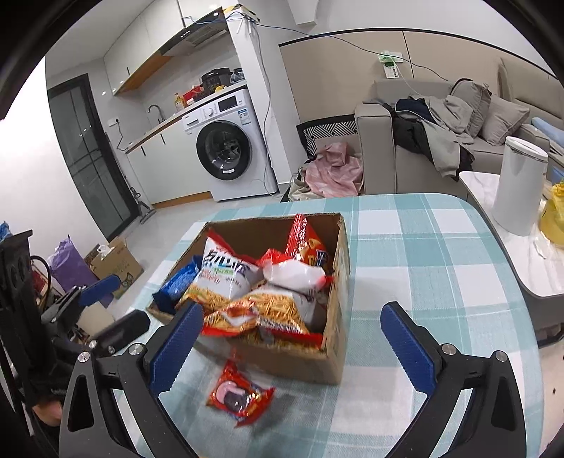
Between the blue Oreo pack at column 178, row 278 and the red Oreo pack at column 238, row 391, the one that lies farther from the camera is the blue Oreo pack.
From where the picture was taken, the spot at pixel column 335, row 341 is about 15 centimeters away.
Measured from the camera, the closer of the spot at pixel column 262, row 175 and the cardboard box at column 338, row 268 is the cardboard box at column 338, row 268.
